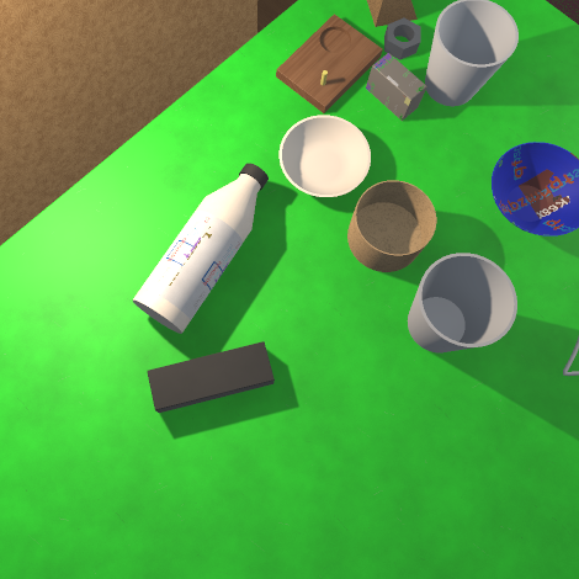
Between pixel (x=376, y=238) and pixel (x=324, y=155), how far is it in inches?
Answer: Approx. 4.5 inches.
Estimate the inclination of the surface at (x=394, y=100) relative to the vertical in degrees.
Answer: Approx. 0°.
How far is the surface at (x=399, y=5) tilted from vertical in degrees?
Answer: Approx. 0°.
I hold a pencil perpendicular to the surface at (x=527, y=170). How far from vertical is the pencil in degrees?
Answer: Approx. 47°.
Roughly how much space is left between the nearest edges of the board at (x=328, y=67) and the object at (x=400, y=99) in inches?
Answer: Approx. 0.6 inches.
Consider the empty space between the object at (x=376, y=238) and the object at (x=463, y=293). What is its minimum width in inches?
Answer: Approx. 1.1 inches.
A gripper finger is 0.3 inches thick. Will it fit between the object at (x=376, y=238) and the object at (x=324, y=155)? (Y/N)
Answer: Y.
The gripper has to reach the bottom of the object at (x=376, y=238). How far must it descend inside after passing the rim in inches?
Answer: Approx. 2.0 inches.
